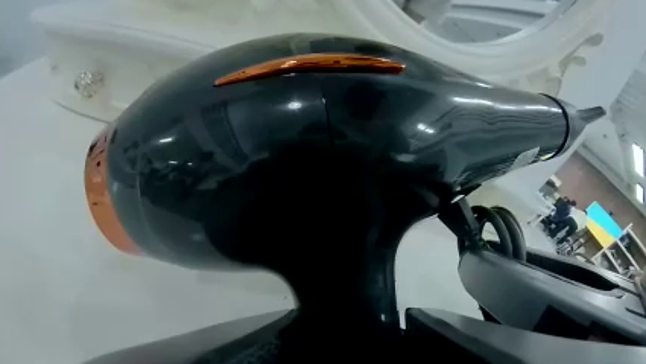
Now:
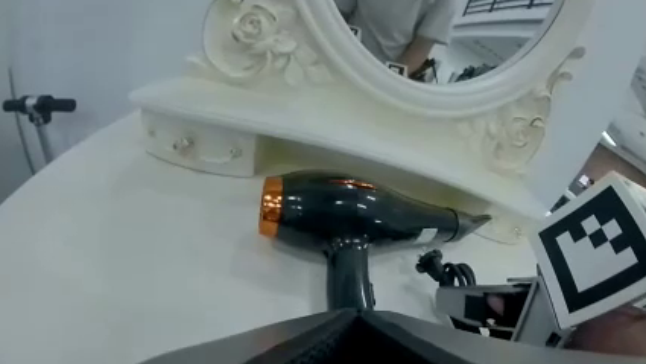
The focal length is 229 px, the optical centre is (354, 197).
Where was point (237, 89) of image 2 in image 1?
[183, 11]
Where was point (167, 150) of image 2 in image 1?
[71, 92]
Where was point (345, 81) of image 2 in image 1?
[334, 12]
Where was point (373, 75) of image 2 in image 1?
[372, 8]
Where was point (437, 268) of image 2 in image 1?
moved
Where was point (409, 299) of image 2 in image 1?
hidden
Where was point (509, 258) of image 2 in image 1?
hidden
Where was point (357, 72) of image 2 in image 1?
[352, 1]
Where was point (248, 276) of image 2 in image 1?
[168, 299]
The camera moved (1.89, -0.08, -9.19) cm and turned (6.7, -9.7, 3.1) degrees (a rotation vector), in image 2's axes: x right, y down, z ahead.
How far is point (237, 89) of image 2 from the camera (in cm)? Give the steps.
Match in image 1: (183, 11)
Lens distortion: too large to triangulate
Estimated depth ≈ 32.0 cm
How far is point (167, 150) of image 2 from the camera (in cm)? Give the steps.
Match in image 1: (71, 92)
Lens distortion: too large to triangulate
Estimated depth ≈ 24.7 cm
